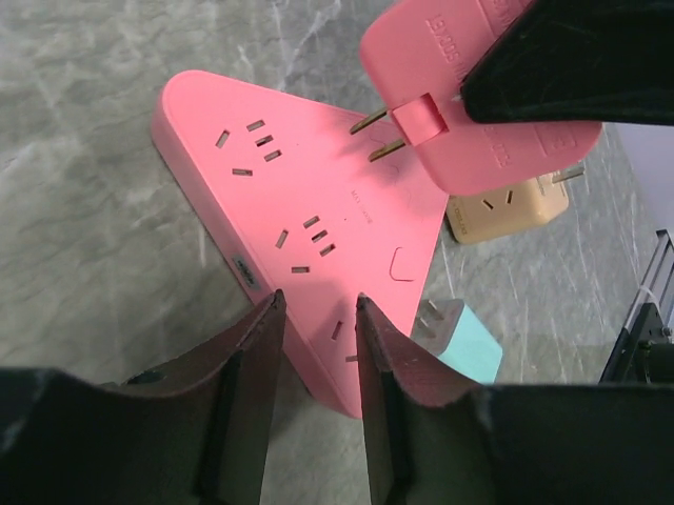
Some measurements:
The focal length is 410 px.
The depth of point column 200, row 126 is 144 millimetres.
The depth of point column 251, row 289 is 162 millimetres.
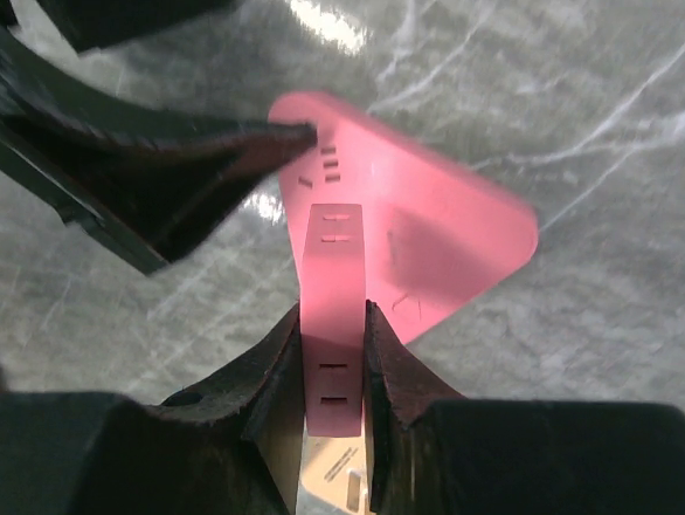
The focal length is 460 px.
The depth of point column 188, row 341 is 295 millimetres.
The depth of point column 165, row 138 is 134 millimetres.
